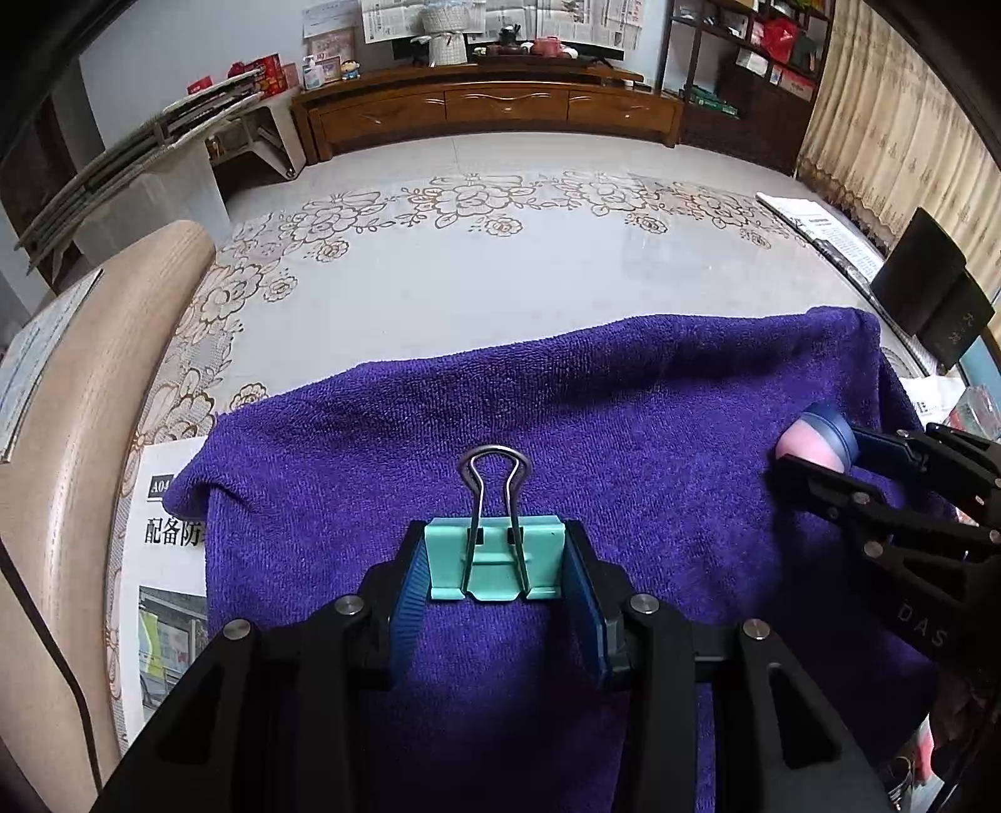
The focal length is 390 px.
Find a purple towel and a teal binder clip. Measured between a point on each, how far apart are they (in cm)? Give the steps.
Purple towel: pixel (648, 424), depth ≈ 14.2 cm
Teal binder clip: pixel (481, 557), depth ≈ 10.5 cm
Gap in the image plane ≈ 7.5 cm
Depth gap = 14.2 - 10.5 = 3.7 cm
Total distance = sqrt(gap in the image plane^2 + depth gap^2) = sqrt(7.5^2 + 3.7^2) = 8.4 cm
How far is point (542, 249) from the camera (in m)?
0.21
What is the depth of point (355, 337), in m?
0.18
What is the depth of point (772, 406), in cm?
14.6
